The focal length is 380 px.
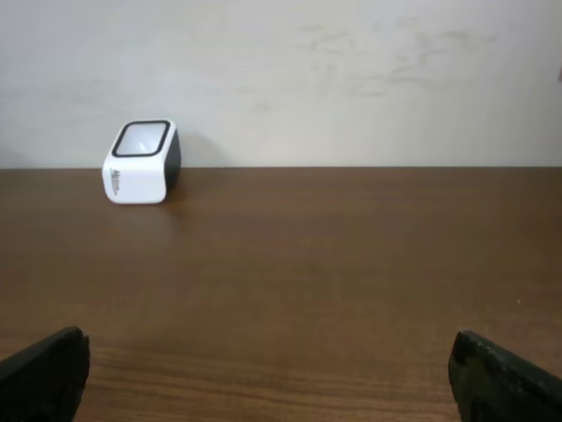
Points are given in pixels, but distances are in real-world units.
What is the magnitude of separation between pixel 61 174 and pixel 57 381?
680mm

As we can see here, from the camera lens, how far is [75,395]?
88 mm

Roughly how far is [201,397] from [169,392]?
0.086 feet

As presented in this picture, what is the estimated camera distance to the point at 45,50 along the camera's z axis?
1.906 feet

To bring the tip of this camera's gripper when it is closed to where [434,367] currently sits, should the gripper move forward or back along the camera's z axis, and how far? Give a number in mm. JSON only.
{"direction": "forward", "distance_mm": 194}

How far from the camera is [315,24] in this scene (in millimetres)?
529

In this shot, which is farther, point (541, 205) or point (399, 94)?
point (399, 94)

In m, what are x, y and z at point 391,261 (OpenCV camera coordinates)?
(0.116, 0.053, 0.403)

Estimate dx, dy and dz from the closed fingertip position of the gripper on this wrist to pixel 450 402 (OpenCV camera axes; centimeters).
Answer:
(12.0, 9.7, 16.9)

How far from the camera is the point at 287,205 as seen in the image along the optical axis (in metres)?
0.519

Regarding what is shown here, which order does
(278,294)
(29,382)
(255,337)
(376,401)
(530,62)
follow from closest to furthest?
(29,382) < (376,401) < (255,337) < (278,294) < (530,62)

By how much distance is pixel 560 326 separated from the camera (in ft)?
1.049

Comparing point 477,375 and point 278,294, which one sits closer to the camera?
point 477,375

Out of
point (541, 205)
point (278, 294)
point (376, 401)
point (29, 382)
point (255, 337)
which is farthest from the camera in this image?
point (541, 205)

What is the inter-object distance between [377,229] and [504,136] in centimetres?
28.4

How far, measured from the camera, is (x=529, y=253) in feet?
1.333

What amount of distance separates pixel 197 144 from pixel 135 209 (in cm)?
16.5

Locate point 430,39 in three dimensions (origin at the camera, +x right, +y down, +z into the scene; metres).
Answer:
(0.204, -0.235, 0.524)

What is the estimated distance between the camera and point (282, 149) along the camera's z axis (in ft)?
2.048

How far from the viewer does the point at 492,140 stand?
0.584 metres

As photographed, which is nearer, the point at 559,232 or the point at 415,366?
the point at 415,366

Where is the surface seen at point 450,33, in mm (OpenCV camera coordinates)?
(229, -240, 518)

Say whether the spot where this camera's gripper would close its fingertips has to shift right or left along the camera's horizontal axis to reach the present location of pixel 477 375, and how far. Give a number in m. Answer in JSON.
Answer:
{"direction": "right", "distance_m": 0.047}

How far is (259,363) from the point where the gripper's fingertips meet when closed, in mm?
220

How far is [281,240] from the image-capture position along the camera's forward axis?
1.466 ft

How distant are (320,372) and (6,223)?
477mm

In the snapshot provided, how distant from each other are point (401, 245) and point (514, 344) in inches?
5.85
